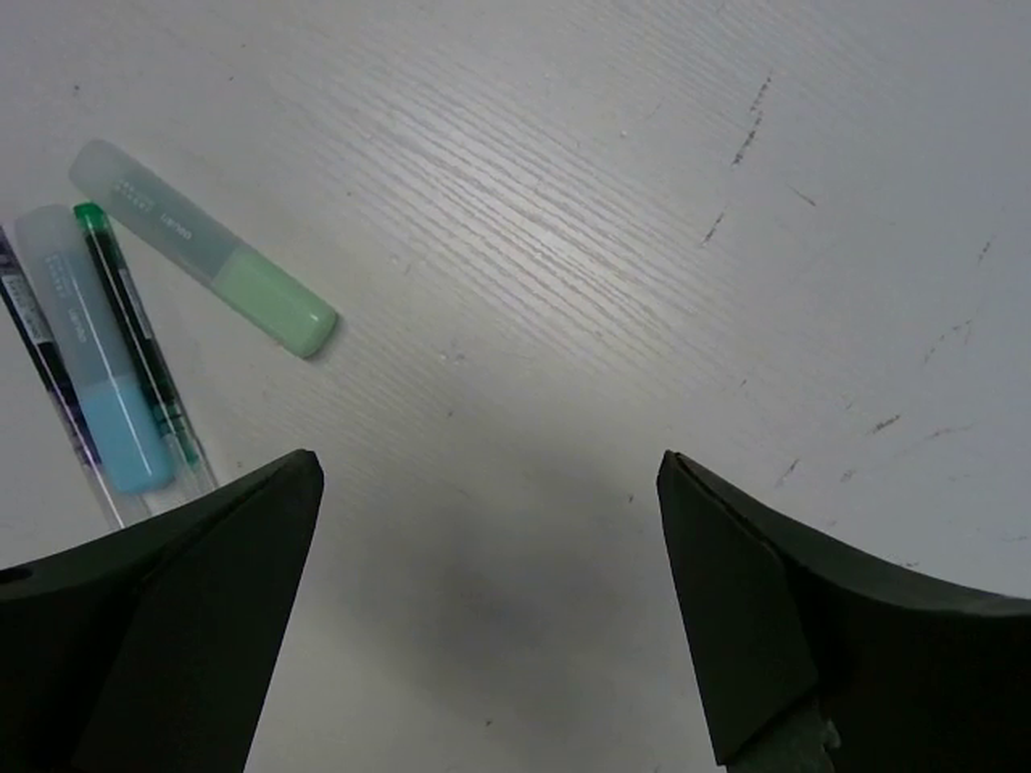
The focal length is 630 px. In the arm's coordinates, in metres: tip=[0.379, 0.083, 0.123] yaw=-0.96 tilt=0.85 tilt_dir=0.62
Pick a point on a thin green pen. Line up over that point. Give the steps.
Thin green pen: pixel (136, 345)
Going straight down, the gripper lands at: (504, 425)
Offset right in the picture: about -0.149 m
Offset up in the picture: about 0.031 m
Picture right, in the arm's axes = (cos(yaw), sin(yaw)) = (cos(-0.96), sin(-0.96)) = (0.574, -0.819)
Picture up, in the arm's axes = (-sin(yaw), cos(yaw)) = (0.819, 0.574)
Move = offset right * picture right + offset up * picture up = -0.149 * (0.574, -0.819) + 0.031 * (0.819, 0.574) = (-0.060, 0.140) m
Goal = tip + move = (0.379, 0.083) + (-0.060, 0.140) = (0.319, 0.223) m
Distance to move = sqrt((-0.060)^2 + 0.140^2) = 0.152 m
Lined up before moving (within 0.02 m)? 0.152 >= 0.02, so no
